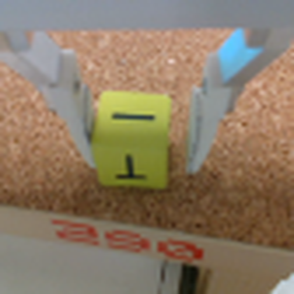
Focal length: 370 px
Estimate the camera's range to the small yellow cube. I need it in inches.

The depth is 6 in.

